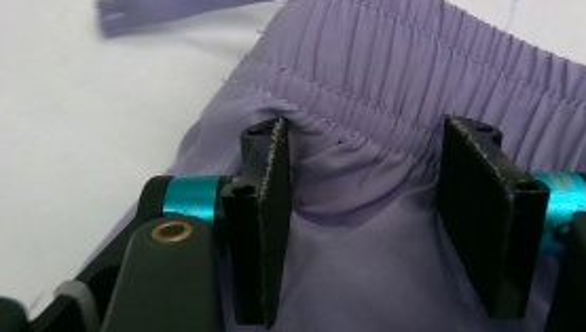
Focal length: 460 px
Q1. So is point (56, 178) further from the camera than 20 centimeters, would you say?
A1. no

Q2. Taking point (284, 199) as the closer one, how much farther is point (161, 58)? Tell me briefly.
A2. Estimated 4.6 centimeters.

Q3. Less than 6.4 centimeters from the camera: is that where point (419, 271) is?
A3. no

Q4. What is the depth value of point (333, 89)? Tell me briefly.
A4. The depth is 10.4 centimeters.

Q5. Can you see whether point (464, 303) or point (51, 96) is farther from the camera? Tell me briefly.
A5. Point (51, 96) sits farther back.

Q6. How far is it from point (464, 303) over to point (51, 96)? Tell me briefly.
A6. I'd say 12.3 centimeters.

